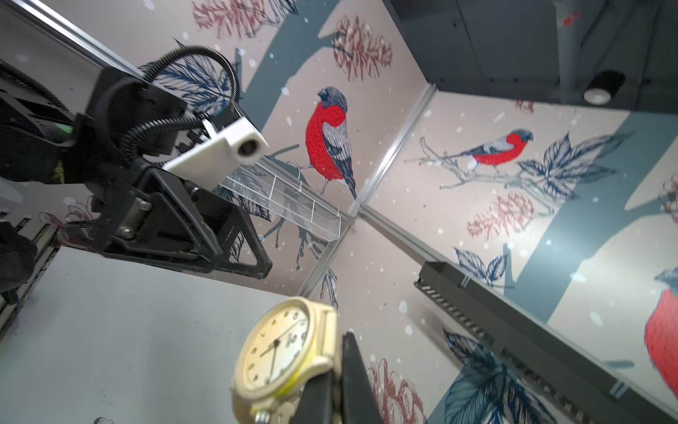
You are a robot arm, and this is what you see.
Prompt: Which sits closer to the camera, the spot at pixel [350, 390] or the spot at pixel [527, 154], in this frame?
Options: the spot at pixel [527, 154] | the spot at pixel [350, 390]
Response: the spot at pixel [350, 390]

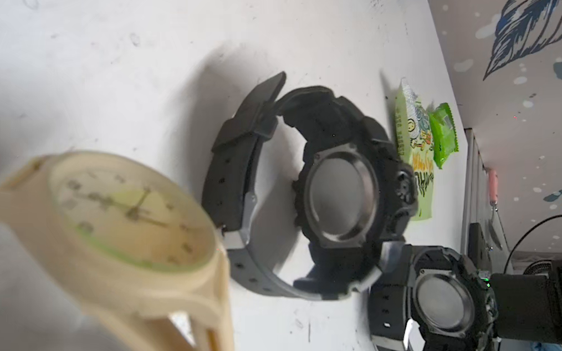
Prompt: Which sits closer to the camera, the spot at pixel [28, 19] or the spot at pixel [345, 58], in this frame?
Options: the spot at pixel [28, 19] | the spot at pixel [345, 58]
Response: the spot at pixel [28, 19]

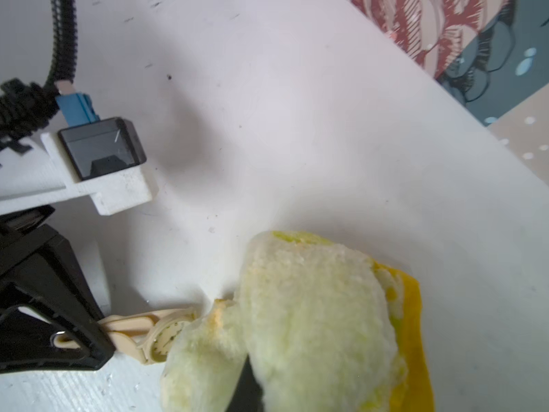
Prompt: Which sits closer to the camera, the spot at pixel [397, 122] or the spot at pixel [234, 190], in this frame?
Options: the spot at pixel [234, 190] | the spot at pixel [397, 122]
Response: the spot at pixel [234, 190]

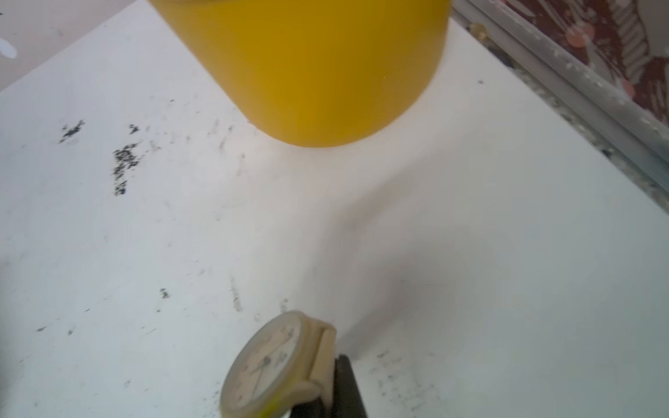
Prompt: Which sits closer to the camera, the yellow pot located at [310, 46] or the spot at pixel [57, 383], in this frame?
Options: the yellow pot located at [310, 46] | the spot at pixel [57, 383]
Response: the yellow pot located at [310, 46]

